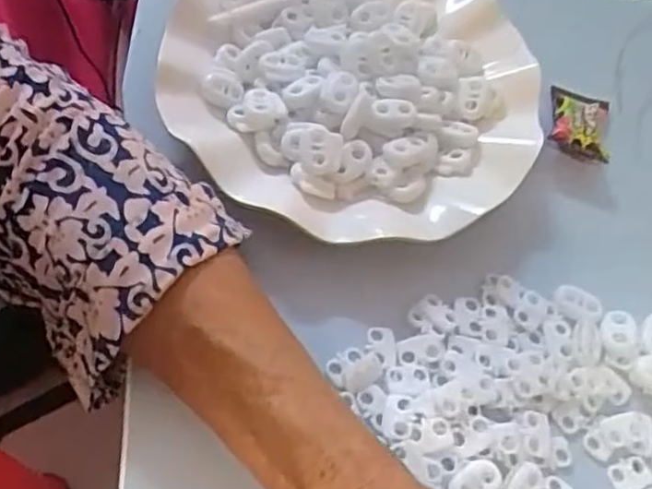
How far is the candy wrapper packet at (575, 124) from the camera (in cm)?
36.1
